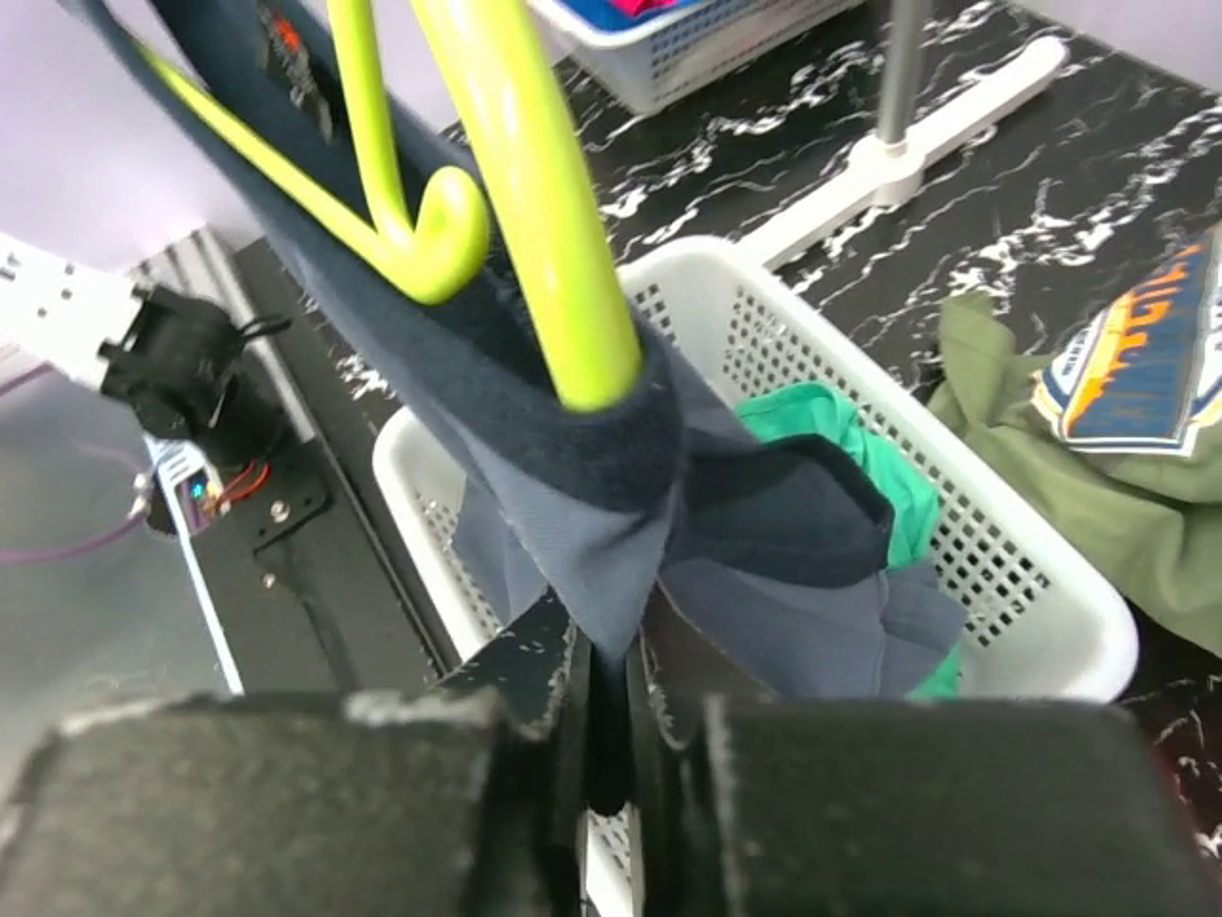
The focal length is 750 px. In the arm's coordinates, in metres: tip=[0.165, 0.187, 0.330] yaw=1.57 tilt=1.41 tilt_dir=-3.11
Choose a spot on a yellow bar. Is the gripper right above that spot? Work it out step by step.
Yellow bar: pixel (485, 46)
Spot straight below the gripper: (728, 788)
Offset right in the image ≈ 0.009 m (measured in the arm's xy plane; from this camera angle, the point appears left of the landing spot)
Offset up in the image ≈ 0.009 m
Image right, in the arm's axes = (cos(yaw), sin(yaw)) = (cos(1.57), sin(1.57)) = (0.001, 1.000)
Image up, in the arm's axes = (-sin(yaw), cos(yaw)) = (-1.000, 0.001)
Move = offset right × image right + offset up × image up = 0.009 × (0.001, 1.000) + 0.009 × (-1.000, 0.001) = (-0.009, 0.009) m
New position = tip + move = (0.165, 0.187) + (-0.009, 0.009) = (0.156, 0.196) m
Distance to move = √((-0.009)² + 0.009²) = 0.013 m
Lined up (within 0.02 m)? 0.013 < 0.02, so yes
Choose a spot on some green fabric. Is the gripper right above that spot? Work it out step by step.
Green fabric: pixel (808, 405)
Spot straight below the gripper: (728, 788)
Offset right in the image ≈ 0.069 m
Offset up in the image ≈ 0.200 m
Image right, in the arm's axes = (cos(yaw), sin(yaw)) = (cos(1.57), sin(1.57)) = (0.001, 1.000)
Image up, in the arm's axes = (-sin(yaw), cos(yaw)) = (-1.000, 0.001)
Move = offset right × image right + offset up × image up = 0.069 × (0.001, 1.000) + 0.200 × (-1.000, 0.001) = (-0.200, 0.069) m
New position = tip + move = (0.165, 0.187) + (-0.200, 0.069) = (-0.035, 0.256) m
Distance to move = √((-0.200)² + 0.069²) = 0.212 m
Lined up (within 0.02 m)? 0.212 ≥ 0.02, so no
